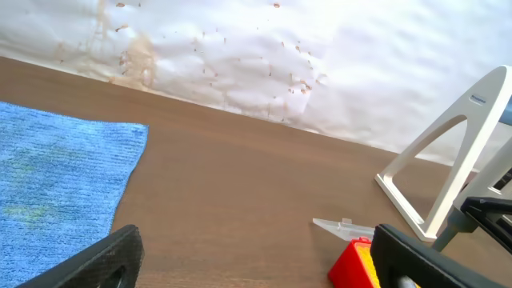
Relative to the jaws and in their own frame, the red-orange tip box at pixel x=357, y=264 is 4.0 in right, 6.0 in down and 4.6 in forward.
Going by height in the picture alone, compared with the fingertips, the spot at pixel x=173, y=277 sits lower.
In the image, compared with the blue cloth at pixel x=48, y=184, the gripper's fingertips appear lower.
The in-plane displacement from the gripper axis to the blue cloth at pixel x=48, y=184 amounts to 9.3 in left and 3.7 in down.
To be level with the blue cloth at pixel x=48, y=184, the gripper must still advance 6.0 in.
